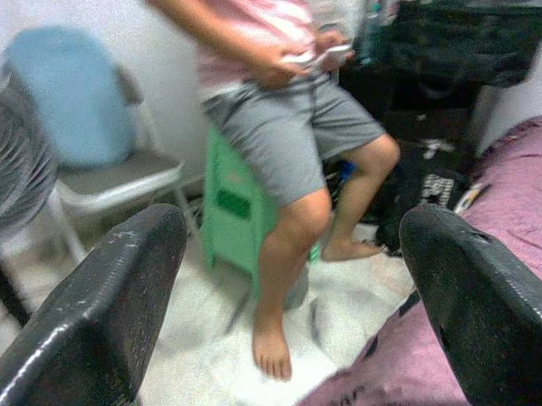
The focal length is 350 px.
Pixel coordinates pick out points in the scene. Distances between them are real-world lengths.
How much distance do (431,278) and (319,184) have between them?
0.737 metres

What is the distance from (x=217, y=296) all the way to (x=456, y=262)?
1.156m

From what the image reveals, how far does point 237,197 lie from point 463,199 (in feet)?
2.485

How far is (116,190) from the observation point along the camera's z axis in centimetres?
98.9

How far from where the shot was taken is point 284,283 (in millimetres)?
906

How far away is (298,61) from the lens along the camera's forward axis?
0.802 metres

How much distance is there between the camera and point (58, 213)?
3.358ft

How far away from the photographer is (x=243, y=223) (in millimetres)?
1071

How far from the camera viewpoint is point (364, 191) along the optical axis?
1.072m

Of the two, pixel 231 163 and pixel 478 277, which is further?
pixel 231 163

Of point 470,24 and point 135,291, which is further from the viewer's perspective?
point 470,24

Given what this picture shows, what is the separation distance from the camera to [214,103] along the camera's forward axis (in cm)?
89.8

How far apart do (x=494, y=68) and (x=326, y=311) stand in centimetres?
91.6

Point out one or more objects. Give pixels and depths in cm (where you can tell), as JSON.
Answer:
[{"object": "blue cushion", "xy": [63, 94]}, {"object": "person", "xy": [288, 143], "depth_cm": 81.9}, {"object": "green stool", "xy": [233, 211], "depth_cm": 109.2}]

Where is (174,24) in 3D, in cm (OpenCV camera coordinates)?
(-22.7, -41.6, 79.6)

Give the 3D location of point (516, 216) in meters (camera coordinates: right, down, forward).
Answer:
(0.574, 0.028, 0.809)

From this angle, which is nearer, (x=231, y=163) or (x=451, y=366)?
(x=451, y=366)

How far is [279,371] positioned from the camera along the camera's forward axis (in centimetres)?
93.9
